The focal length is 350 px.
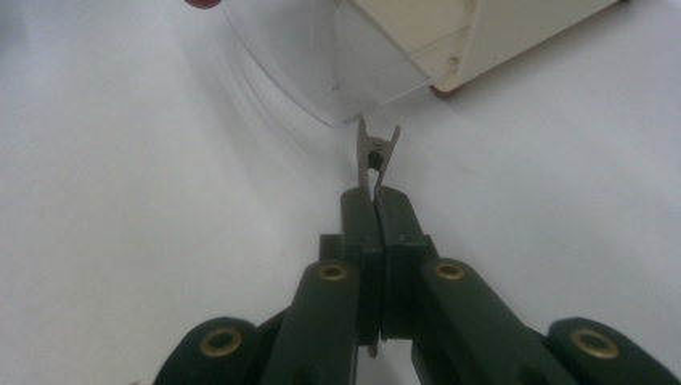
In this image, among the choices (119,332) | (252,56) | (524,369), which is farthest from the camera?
(252,56)

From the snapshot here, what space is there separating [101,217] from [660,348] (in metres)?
0.203

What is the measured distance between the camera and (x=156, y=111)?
16.6 cm

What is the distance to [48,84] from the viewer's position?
0.584 ft

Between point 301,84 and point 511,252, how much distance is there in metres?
0.119

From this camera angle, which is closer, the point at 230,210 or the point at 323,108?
the point at 230,210

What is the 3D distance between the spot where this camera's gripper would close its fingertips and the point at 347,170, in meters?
0.037

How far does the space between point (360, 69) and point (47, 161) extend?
149 mm

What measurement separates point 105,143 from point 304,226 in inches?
4.04

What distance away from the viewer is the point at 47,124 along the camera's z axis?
165 millimetres

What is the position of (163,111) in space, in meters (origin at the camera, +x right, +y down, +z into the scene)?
(-0.084, -0.039, 0.166)

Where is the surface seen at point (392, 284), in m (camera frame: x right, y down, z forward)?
(0.011, 0.020, 0.076)

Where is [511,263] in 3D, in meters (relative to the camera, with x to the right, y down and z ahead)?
(0.061, 0.026, 0.124)

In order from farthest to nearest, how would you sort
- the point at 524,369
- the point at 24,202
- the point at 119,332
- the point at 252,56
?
the point at 252,56
the point at 24,202
the point at 119,332
the point at 524,369

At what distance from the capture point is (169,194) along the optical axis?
0.470 ft

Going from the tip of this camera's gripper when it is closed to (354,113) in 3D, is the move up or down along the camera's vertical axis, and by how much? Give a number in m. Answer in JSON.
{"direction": "up", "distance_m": 0.043}

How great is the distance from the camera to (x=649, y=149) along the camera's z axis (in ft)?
0.468

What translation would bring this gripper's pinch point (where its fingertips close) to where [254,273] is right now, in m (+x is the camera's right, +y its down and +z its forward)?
(-0.040, 0.023, 0.014)

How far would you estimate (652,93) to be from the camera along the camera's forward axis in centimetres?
15.7

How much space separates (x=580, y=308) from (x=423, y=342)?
0.078 meters

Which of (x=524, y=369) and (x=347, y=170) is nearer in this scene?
(x=524, y=369)

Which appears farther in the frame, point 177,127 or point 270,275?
point 177,127

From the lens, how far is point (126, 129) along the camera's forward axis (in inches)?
6.36

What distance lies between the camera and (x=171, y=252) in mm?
132

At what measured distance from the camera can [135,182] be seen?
0.147 meters

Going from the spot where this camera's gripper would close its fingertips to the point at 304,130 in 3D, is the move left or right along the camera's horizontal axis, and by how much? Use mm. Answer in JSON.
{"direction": "left", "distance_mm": 25}

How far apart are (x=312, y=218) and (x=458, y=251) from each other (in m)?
0.056
